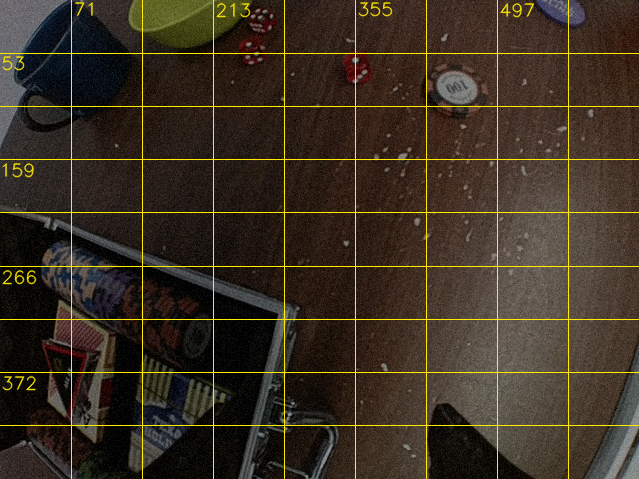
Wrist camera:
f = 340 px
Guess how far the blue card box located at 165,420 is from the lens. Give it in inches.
approx. 6.6 inches
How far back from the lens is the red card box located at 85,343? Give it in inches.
approx. 7.3 inches
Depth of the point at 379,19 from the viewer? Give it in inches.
approx. 8.2 inches
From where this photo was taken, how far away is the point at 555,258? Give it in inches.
approx. 6.5 inches
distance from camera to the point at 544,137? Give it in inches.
approx. 6.9 inches
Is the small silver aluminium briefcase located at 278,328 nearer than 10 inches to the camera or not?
yes
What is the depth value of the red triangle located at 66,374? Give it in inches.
approx. 6.9 inches
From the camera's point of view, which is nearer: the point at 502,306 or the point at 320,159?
the point at 502,306
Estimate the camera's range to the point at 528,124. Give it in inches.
approx. 7.0 inches
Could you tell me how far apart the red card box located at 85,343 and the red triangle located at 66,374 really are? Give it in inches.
approx. 1.1 inches
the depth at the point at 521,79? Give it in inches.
approx. 7.2 inches
